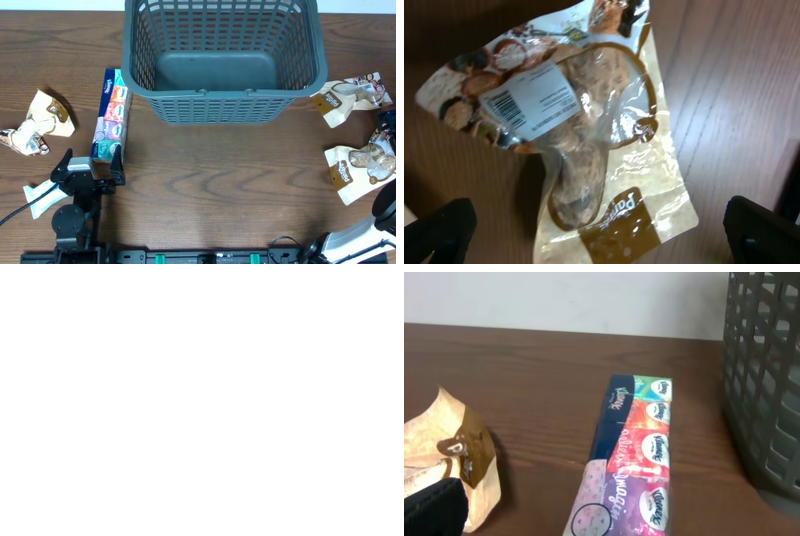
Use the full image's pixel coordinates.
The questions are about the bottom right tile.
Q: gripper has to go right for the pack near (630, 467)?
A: yes
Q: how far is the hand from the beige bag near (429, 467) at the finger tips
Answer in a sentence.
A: The fingertips are 246 mm from the beige bag near (429, 467).
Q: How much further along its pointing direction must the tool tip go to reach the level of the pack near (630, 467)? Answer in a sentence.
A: The pack near (630, 467) is 123 mm ahead.
